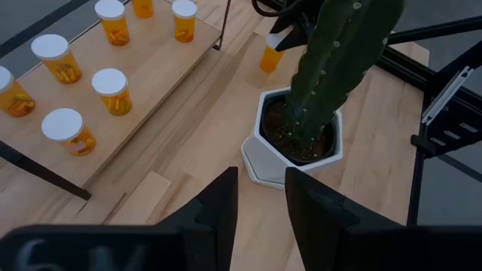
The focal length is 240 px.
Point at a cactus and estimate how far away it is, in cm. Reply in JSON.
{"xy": [347, 41], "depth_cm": 20.4}
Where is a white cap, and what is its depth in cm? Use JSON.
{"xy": [62, 124], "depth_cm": 30.3}
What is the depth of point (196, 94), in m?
0.50
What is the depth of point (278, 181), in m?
0.41
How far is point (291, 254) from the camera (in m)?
0.40
